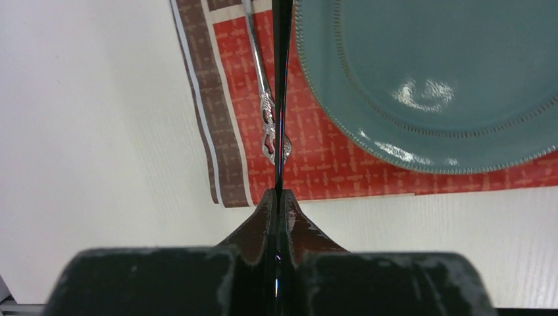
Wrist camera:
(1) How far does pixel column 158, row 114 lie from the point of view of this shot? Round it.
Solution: 26 centimetres.
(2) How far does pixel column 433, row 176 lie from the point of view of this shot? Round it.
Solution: 22 centimetres.
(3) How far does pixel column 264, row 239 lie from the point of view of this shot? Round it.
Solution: 8 centimetres.
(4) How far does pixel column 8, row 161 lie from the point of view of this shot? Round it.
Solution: 31 centimetres.
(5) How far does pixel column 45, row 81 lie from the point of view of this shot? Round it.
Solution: 27 centimetres.
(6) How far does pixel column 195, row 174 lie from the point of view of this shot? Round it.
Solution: 27 centimetres.
